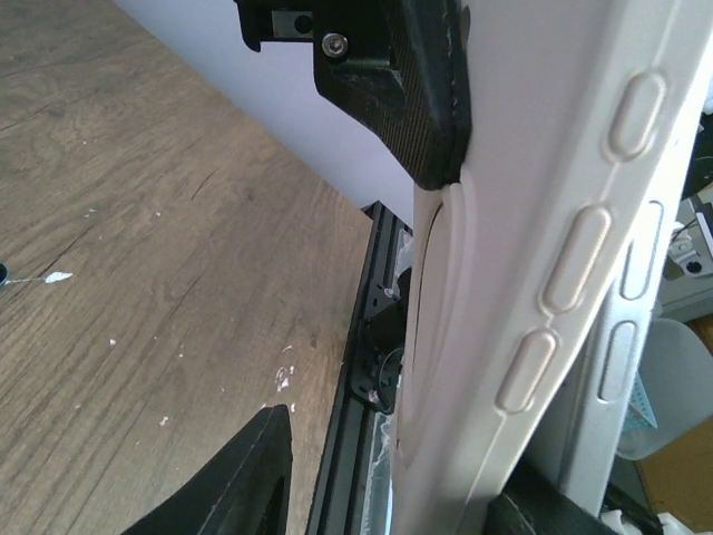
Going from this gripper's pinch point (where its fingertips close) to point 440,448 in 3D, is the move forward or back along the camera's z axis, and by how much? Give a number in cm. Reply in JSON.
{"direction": "back", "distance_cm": 3.2}

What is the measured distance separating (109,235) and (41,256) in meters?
0.062

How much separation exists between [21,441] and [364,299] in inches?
16.20

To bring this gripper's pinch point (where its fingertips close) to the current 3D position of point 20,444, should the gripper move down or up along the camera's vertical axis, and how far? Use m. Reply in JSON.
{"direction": "down", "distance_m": 0.079}

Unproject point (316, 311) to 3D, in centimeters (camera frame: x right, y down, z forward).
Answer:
(-5.5, 5.0, 54.8)

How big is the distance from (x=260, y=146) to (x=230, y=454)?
63.5 cm

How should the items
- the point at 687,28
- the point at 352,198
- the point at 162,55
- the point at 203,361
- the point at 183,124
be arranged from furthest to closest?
the point at 352,198 → the point at 162,55 → the point at 183,124 → the point at 203,361 → the point at 687,28

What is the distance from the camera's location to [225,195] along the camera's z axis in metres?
0.545

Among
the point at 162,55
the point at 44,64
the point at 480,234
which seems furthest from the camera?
the point at 162,55

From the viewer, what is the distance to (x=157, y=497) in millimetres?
323

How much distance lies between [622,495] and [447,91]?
97.3 centimetres

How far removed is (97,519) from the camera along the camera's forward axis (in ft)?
0.957

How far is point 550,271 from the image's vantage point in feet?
0.161

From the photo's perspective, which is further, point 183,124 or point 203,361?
point 183,124

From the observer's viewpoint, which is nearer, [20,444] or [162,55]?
[20,444]

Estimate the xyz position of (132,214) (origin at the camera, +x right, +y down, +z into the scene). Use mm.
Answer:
(-231, -57, 438)

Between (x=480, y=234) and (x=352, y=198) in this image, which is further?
(x=352, y=198)

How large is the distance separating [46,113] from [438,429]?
1.719 ft

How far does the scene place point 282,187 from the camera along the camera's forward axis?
63.5 centimetres

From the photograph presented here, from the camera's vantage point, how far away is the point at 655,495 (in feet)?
8.261

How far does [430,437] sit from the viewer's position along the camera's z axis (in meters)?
0.065

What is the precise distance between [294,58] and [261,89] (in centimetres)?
7.7

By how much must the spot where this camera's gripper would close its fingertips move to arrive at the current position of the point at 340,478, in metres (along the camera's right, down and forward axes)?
(-0.022, 0.175, 0.344)

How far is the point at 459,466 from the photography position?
0.204 ft

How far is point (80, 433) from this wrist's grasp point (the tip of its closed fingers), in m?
0.307

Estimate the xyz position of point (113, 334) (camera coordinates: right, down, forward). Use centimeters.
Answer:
(-20.8, 5.3, 36.3)

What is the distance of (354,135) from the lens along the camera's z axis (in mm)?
738
